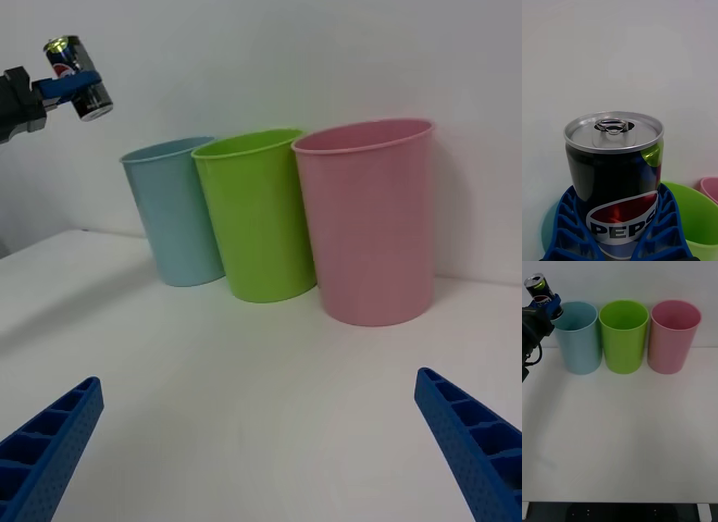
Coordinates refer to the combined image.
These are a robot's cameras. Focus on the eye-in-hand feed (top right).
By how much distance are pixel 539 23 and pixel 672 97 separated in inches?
10.13

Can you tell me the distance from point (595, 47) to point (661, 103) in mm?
159

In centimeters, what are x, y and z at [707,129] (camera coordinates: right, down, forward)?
(21.6, -0.4, 39.0)

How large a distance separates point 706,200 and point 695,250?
139mm

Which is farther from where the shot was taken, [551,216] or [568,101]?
[551,216]

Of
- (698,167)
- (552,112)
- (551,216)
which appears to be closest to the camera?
(552,112)

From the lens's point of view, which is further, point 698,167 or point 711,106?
point 698,167

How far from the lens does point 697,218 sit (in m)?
0.359

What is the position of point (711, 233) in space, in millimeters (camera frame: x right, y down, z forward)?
(186, 207, 322)

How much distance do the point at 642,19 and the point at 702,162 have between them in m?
0.360

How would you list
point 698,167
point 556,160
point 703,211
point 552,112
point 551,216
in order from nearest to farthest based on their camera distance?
point 552,112
point 556,160
point 551,216
point 703,211
point 698,167

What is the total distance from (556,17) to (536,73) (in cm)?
8.4

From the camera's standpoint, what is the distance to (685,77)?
325 millimetres

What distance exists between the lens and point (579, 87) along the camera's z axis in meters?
0.258

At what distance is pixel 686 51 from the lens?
31.2 centimetres

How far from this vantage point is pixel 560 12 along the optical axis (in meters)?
0.225

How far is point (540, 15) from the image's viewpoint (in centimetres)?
21.8

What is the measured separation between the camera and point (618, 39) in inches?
10.30

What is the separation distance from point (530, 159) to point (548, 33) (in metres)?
0.194

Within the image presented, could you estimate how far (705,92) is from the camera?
0.355m

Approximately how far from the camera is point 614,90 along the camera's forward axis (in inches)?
11.00

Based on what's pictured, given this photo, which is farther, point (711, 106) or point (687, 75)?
point (711, 106)

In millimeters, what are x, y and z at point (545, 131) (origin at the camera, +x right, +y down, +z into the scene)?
(-120, 1, 257)
